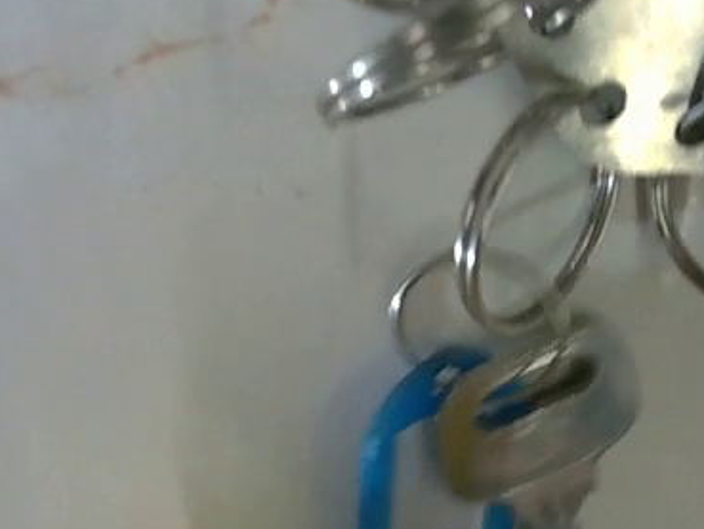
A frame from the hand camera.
> Please estimate how far the point at (56, 193) lies from the point at (628, 335). (Unit: inches) Use a full sentence.
The segment joining the point at (56, 193) and the point at (628, 335) has a length of 2.4 in.
> Please estimate how far the single silver key at (540, 424) lies from the point at (283, 18). (Unit: inches) Use a full sentence.
The segment joining the single silver key at (540, 424) and the point at (283, 18) has a length of 2.0 in.
> Please estimate how far the point at (632, 338) lies from the point at (603, 262). (Unit: inches) Use a full sentence.
The segment joining the point at (632, 338) and the point at (603, 262) has a length of 0.4 in.
> Please estimate how far the point at (279, 445) lies from the point at (605, 461). (Unit: inches) Use a full sentence.
The segment joining the point at (279, 445) and the point at (605, 461) has a length of 1.6 in.
> What's the distance to the single silver key at (540, 424) from the camera position (inches)? Use a full sentence.
Measured from the camera, the single silver key at (540, 424) is 3.3 in away.
> camera to the point at (56, 193) distance pls
(Unit: inches) Tell me briefly.
The point at (56, 193) sits 2.8 in from the camera.
